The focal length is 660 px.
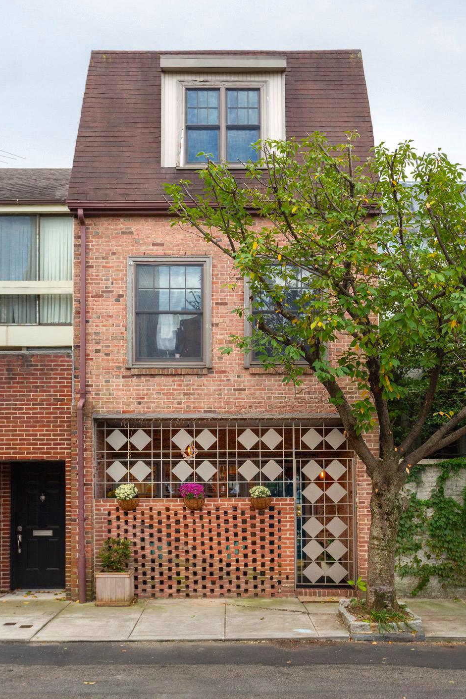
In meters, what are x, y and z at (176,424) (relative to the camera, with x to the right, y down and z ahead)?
(-0.98, 1.30, 11.42)

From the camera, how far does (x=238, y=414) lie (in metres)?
11.1

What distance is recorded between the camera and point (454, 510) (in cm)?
1112

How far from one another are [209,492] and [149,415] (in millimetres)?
1803

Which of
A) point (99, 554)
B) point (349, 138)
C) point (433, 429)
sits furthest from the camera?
point (433, 429)

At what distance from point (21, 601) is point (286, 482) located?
487cm

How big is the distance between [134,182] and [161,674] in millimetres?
7774

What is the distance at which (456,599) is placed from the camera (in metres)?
10.9

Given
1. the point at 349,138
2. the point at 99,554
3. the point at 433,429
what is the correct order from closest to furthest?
the point at 349,138, the point at 99,554, the point at 433,429

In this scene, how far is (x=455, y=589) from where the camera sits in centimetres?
1100

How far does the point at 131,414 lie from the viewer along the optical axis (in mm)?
11079

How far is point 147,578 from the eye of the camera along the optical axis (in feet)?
35.9

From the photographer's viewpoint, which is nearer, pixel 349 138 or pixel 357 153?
pixel 349 138

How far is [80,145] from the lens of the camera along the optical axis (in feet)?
38.3

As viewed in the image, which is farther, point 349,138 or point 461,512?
point 461,512

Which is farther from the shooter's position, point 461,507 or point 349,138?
point 461,507

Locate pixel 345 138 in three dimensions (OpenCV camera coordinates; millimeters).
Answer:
(2008, -3742, 11819)

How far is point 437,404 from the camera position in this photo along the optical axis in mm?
12663

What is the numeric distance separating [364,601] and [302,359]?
3.94 metres

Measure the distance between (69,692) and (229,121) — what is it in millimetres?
9358

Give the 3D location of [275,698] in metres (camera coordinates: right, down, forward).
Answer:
(0.43, 3.60, 6.75)

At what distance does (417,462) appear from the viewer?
30.7ft

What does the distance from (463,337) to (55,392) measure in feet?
21.9
